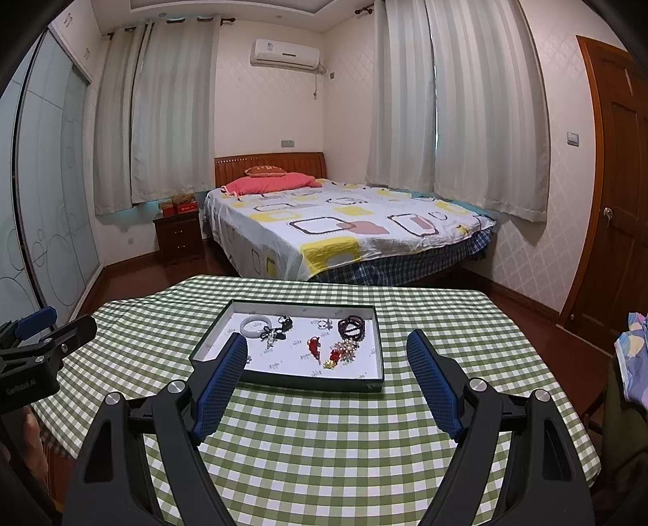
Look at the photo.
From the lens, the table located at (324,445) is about 11 inches away.
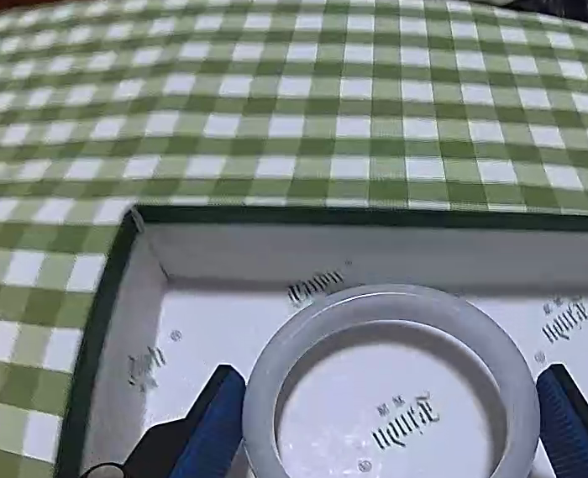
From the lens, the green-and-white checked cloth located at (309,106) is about 9 inches away.
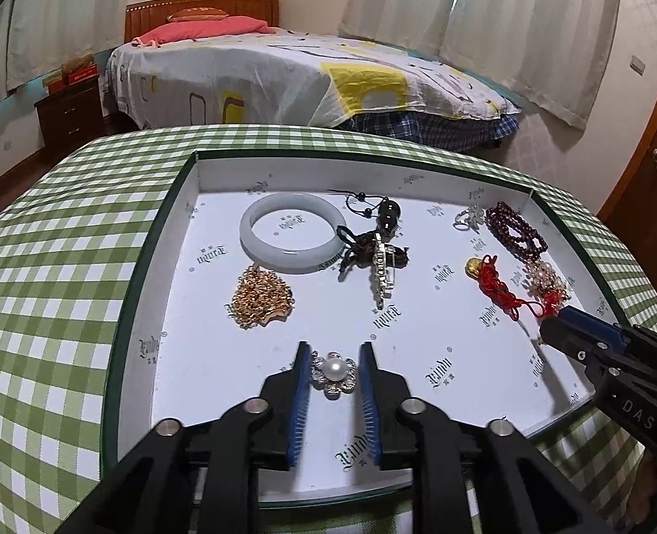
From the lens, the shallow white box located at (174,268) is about 6 inches away.
